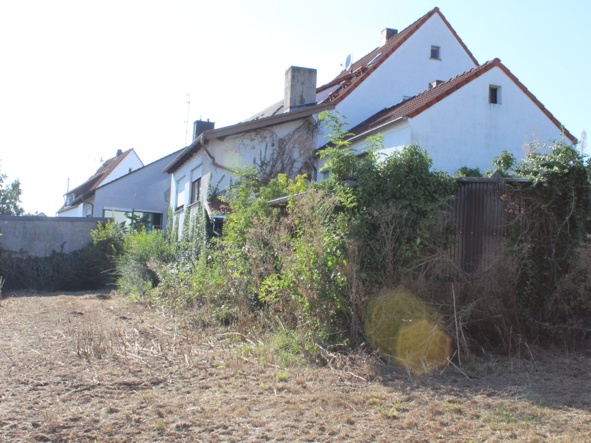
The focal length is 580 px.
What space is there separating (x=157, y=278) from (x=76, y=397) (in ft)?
38.8

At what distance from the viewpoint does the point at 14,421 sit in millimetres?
5287

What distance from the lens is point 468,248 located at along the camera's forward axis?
8109 millimetres

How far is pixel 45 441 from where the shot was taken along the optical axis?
4.79m

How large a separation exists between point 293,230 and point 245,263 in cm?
147

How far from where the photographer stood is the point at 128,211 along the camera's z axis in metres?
31.4

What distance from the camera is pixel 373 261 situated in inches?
298

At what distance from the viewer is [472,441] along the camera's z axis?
173 inches

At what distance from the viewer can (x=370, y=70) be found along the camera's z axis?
57.3 feet

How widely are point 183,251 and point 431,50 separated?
10337 mm

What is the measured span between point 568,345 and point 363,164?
11.5 feet

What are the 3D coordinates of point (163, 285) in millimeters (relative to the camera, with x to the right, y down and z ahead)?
(-3232, 1565, 14300)

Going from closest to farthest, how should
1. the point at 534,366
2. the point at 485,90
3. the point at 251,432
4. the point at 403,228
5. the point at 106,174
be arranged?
the point at 251,432
the point at 534,366
the point at 403,228
the point at 485,90
the point at 106,174

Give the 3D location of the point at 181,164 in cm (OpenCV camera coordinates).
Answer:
(-426, -214, 2198)

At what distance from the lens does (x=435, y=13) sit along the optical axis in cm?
1917

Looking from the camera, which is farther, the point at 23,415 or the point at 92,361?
the point at 92,361

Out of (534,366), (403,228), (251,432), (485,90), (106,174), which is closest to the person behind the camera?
(251,432)

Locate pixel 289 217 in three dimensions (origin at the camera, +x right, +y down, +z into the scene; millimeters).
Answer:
(-83, -56, 8771)

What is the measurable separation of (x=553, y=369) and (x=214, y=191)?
1228 centimetres

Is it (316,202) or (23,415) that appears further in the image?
(316,202)

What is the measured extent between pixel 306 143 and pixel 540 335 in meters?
10.1

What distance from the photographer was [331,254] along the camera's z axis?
301 inches
